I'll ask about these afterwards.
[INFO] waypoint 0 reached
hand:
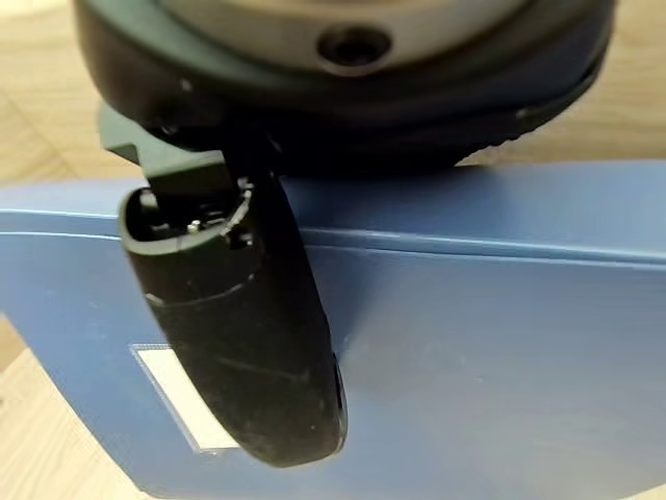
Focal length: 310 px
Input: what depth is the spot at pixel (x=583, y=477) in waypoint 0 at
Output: Roughly 13 cm.
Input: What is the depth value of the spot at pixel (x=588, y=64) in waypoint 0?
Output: Roughly 5 cm.
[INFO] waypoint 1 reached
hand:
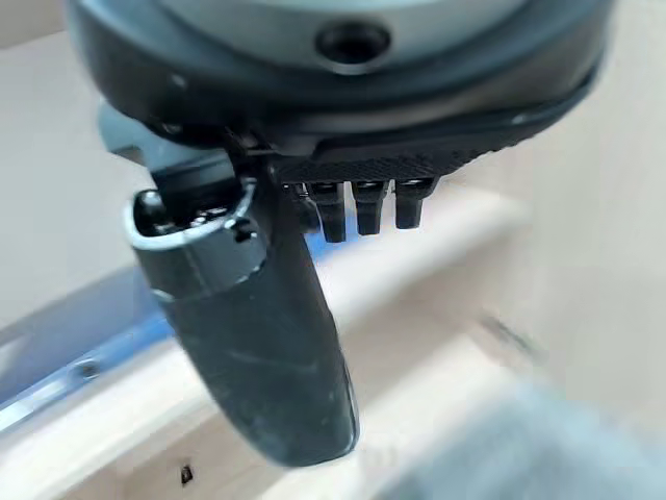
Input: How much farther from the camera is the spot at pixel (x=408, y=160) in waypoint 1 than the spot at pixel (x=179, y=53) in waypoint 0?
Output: 3 cm.
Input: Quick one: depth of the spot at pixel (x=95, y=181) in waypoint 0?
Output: Roughly 10 cm.
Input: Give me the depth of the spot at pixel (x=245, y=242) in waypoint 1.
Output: Roughly 6 cm.
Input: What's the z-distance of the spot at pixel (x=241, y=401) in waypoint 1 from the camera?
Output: Roughly 7 cm.
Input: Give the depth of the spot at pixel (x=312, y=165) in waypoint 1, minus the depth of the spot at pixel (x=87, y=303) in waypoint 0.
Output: -4 cm.
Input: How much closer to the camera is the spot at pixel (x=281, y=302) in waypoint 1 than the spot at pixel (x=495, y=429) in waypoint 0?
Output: 5 cm.
